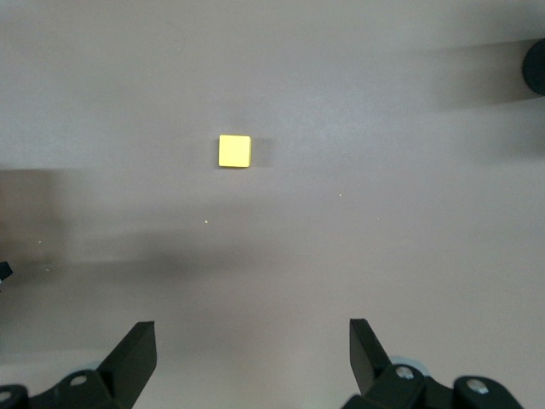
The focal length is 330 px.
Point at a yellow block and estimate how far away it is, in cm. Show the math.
Pixel: (235, 146)
Endpoints: (219, 151), (250, 151)
Span in the image = 250 - 219 = 31 px
Actual span ~ 5.1 cm
Distance = focal length * actual span / span in the image = 330 * 5.1 / 31 = 54.3 cm
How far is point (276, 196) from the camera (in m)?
0.594
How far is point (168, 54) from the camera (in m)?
0.562
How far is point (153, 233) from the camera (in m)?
0.606
